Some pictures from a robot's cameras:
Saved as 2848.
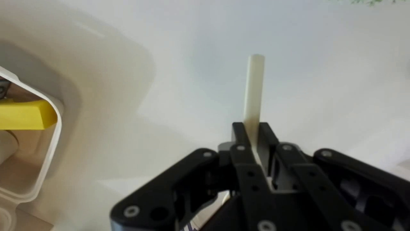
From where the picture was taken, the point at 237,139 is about 0.143m away.
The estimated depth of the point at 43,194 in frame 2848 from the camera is 0.340m.
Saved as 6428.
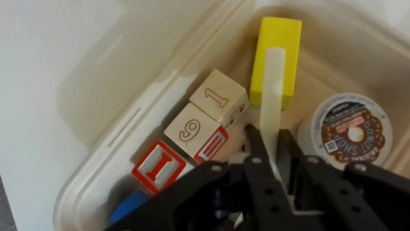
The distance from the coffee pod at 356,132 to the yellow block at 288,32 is 0.084m.
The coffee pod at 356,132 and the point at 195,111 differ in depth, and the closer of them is the coffee pod at 356,132.
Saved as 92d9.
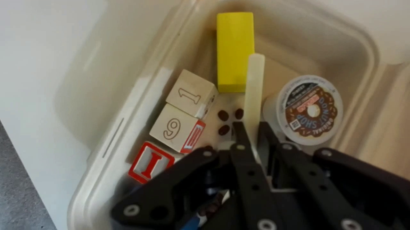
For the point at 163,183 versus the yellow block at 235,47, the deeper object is the yellow block at 235,47.
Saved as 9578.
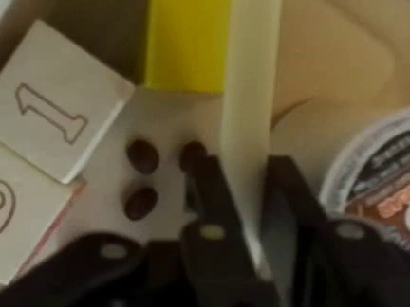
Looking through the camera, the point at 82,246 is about 0.120m away.
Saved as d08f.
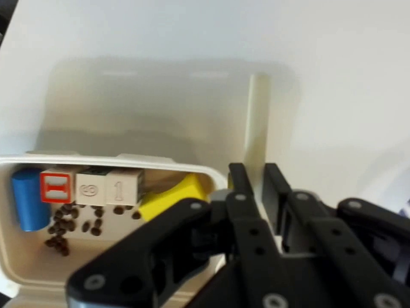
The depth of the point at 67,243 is 0.363m.
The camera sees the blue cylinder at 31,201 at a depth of 0.316m.
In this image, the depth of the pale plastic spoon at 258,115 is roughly 0.164m.
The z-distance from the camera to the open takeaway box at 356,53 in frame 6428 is 0.200m.
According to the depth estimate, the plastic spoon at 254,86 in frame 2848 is 0.161m from the camera.
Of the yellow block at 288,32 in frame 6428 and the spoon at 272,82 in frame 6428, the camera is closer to the spoon.
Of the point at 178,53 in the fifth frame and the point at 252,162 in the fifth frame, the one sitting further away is the point at 178,53 in the fifth frame.
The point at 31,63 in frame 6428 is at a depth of 0.265m.
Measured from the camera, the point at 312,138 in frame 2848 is 0.302m away.
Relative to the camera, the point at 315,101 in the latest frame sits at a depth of 0.296m.
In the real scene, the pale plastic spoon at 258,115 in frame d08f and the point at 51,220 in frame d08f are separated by 0.289m, point to point.
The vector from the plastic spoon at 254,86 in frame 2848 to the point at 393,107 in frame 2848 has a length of 0.228m.
